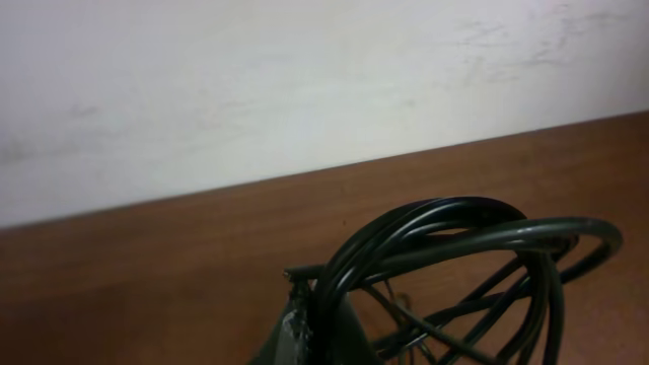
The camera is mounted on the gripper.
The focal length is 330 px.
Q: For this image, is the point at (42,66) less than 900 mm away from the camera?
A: Yes
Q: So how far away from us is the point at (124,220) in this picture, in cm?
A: Approximately 51.1 cm
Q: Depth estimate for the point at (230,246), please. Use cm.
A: Approximately 45.9 cm
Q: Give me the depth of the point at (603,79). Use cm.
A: Approximately 53.7 cm
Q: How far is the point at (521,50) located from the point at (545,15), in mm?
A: Approximately 48 mm
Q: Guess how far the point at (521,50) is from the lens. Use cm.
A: Approximately 47.5 cm
